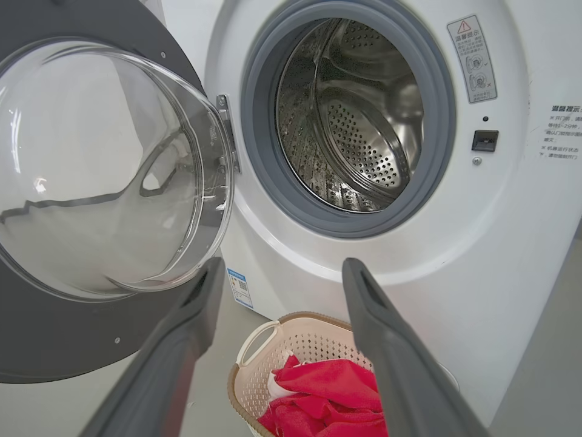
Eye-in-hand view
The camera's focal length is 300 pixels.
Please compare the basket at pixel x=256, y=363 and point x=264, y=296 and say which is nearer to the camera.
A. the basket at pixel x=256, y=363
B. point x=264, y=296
A
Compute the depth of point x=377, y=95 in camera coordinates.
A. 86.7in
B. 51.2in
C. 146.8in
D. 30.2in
D
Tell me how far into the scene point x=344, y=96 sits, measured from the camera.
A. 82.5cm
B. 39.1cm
A
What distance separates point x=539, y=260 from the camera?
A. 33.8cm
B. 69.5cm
A
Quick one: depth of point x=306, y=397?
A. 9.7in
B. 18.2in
B
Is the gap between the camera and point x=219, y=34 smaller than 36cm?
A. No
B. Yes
A
